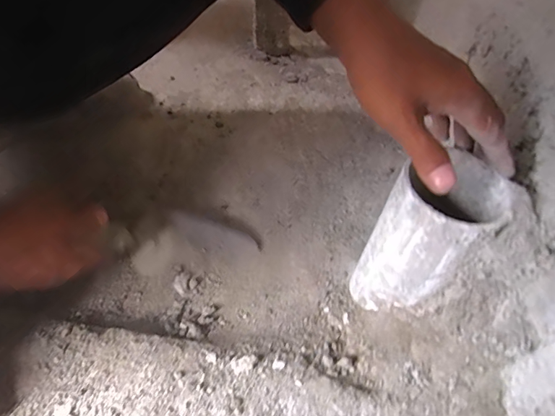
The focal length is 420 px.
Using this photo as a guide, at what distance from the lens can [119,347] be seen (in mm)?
390

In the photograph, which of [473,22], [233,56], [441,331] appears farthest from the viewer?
[233,56]

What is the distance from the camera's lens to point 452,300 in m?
0.373

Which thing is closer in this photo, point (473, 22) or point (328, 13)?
point (328, 13)

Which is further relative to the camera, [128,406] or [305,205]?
[305,205]

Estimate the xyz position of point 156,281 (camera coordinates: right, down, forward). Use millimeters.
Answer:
(-135, 82, 470)

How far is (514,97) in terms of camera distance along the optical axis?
0.390 meters

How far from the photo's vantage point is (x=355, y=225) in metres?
0.535

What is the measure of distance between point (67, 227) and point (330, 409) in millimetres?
281

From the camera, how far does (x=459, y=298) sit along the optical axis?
1.221 feet

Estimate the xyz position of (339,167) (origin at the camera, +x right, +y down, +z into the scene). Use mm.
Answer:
(87, -58, 596)

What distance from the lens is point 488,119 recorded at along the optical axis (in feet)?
0.980

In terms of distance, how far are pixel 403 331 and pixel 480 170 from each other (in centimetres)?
16.4

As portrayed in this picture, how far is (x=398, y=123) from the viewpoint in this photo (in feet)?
0.930

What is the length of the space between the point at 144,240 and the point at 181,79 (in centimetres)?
32.1

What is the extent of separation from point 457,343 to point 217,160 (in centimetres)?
37.3

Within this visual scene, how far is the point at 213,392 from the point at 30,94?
16.38 inches

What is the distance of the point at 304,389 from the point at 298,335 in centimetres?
6.5

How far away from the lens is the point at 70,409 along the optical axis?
0.350 metres

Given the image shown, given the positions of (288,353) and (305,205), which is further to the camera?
(305,205)

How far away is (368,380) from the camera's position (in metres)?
0.401

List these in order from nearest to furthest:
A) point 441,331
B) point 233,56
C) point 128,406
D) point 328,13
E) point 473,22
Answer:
point 328,13
point 128,406
point 441,331
point 473,22
point 233,56

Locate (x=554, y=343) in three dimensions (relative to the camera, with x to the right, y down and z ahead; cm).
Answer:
(20.2, 9.9, 30.8)
